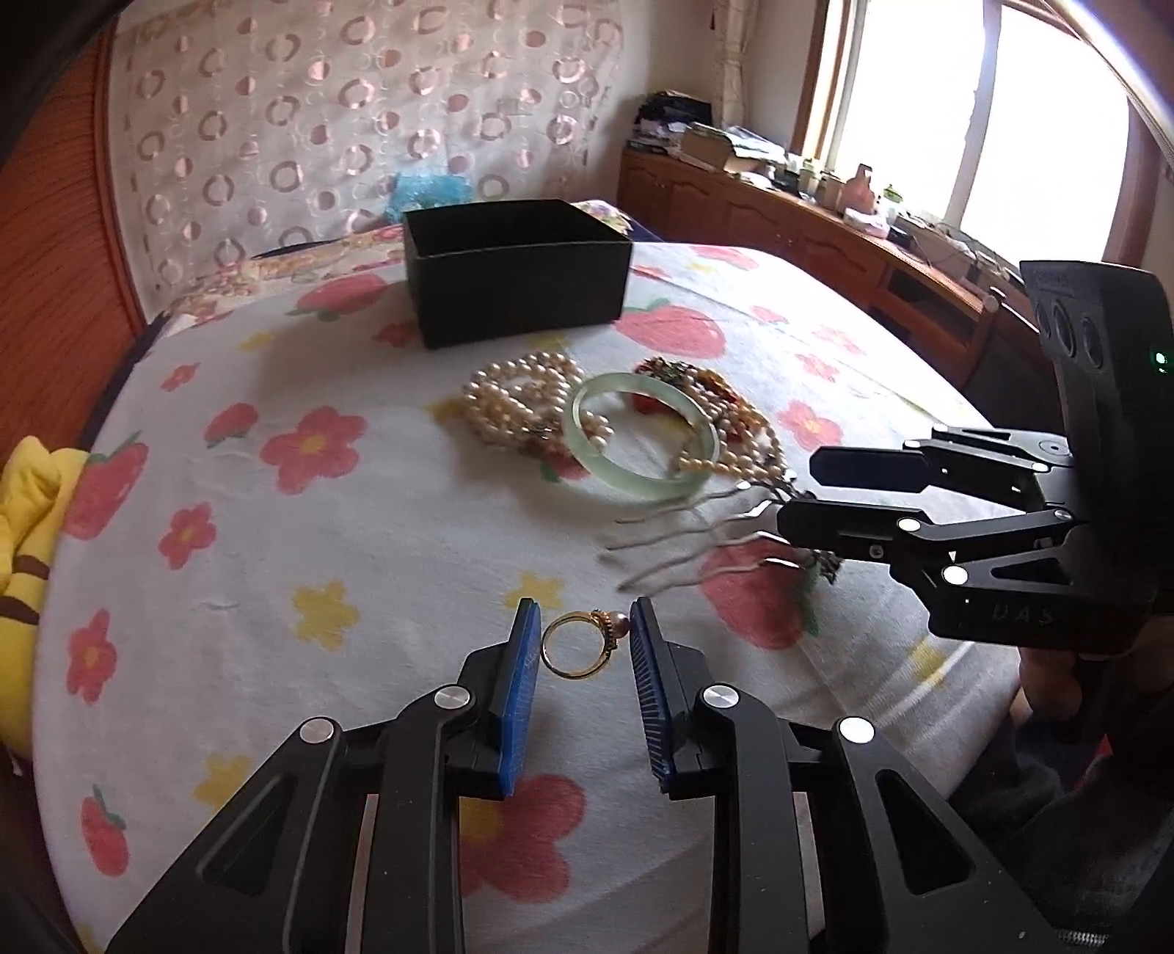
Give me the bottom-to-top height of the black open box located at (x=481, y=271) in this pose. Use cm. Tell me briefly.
It's 5.7 cm tall.

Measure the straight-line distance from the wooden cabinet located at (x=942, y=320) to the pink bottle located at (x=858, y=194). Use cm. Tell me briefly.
Straight line: 62.0 cm.

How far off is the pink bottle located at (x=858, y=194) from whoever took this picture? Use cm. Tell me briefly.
About 111.3 cm.

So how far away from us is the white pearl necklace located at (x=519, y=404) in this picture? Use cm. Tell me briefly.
It's roughly 18.9 cm from the lens.

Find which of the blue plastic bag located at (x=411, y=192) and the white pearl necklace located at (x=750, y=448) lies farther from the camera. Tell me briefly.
I think the blue plastic bag.

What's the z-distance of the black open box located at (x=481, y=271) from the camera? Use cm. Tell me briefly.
21.2 cm.

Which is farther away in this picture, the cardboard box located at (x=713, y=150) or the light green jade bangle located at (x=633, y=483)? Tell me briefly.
The cardboard box, by depth.

